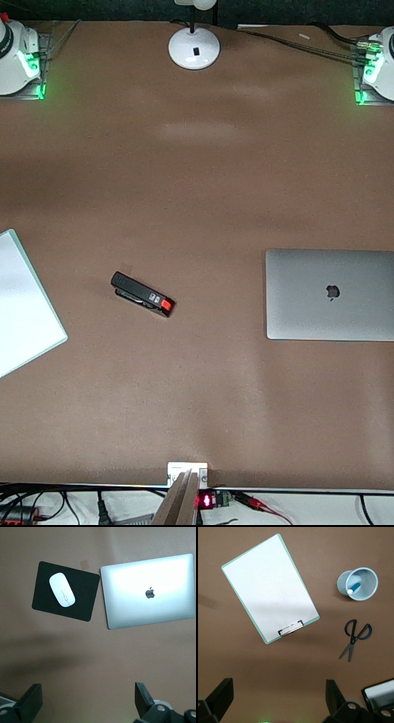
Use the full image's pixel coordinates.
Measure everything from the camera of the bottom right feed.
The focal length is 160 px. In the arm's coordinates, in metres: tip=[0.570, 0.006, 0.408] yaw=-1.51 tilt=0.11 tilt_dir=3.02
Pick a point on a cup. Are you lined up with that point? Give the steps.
Cup: at (371, 588)
Spot straight below the gripper: (289, 616)
Error right in the image ≈ 0.242 m
Error up in the image ≈ 0.094 m
Image right, in the arm's axes = (cos(yaw), sin(yaw)) = (cos(-1.51), sin(-1.51)) = (0.061, -0.998)
Image up, in the arm's axes = (-sin(yaw), cos(yaw)) = (0.998, 0.061)
Move = error right · image right + error up · image up = 0.242 · (0.061, -0.998) + 0.094 · (0.998, 0.061) = (0.109, -0.236) m
Target = tip + move = (0.570, 0.006) + (0.109, -0.236) = (0.679, -0.230) m
Distance to move = √(0.109² + (-0.236)²) = 0.260 m
Lined up (within 0.02 m)? 0.260 ≥ 0.02, so no
